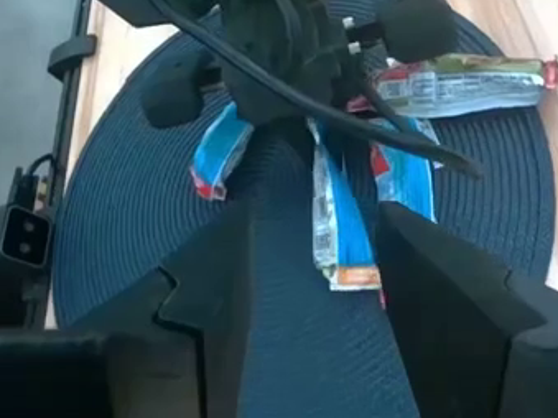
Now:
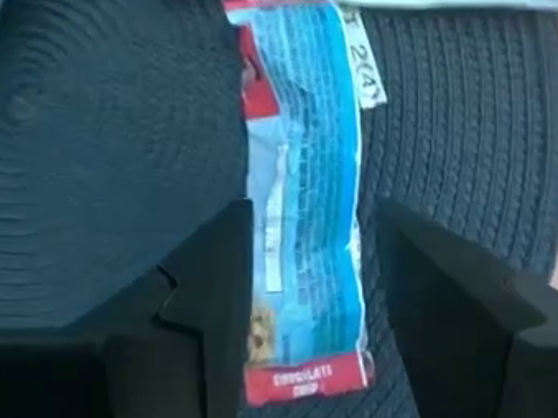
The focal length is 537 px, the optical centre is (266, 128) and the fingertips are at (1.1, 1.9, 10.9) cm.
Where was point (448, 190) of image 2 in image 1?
[486, 206]
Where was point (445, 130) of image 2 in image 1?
[481, 175]
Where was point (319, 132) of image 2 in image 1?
[410, 181]
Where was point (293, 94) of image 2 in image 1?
[396, 160]
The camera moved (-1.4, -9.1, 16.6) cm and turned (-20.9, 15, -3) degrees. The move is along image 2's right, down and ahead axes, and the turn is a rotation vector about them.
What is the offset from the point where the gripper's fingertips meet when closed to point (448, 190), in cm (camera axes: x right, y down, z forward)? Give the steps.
Same point in image 1: (486, 206)
Lens distortion: small
Without the rotation = (486, 206) rotated by (20.9, -15, 3) degrees = (336, 15)
Parallax in y = 15 - 190 = -175 px
Pixels from centre = 15 - 128 = -113 px
Depth = (focal length * move down - pixels from centre * move ahead) / parallax = (537 * (-9.1) - (-113) * 16.6) / (-175) = (-4886.7 - (-1875.8)) / (-175) = -3010.9 / (-175) = 17.2 cm
Right of the camera = (x - centre x) * depth / focal length = (448 - 266) * 17.2 / 537 = 5.8 cm
Down from the camera = (y - centre y) * depth / focal length = (190 - 128) * 17.2 / 537 = 2.0 cm
From the fingertips = (right, down, depth) - fingertips = (5.8, 2.0, 17.2) - (1.1, 1.9, 10.9) = (4.7, 0.1, 6.3) cm
Is that point where the fingertips would close? no
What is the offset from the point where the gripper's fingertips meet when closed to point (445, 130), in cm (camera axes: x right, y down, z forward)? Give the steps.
Same point in image 1: (481, 175)
Lens distortion: small
Without the rotation = (481, 175) rotated by (20.9, -15, 3) degrees = (336, -15)
Parallax in y = -15 - 130 = -145 px
Pixels from centre = -15 - 128 = -143 px
Depth = (focal length * move down - pixels from centre * move ahead) / parallax = (537 * (-9.1) - (-143) * 16.6) / (-145) = (-4886.7 - (-2373.8)) / (-145) = -2512.9 / (-145) = 17.3 cm
Right of the camera = (x - centre x) * depth / focal length = (445 - 266) * 17.3 / 537 = 5.8 cm
Down from the camera = (y - centre y) * depth / focal length = (130 - 128) * 17.3 / 537 = 0.1 cm
From the fingertips = (right, down, depth) - fingertips = (5.8, 0.1, 17.3) - (1.1, 1.9, 10.9) = (4.7, -1.8, 6.4) cm
Is that point where the fingertips would close? no
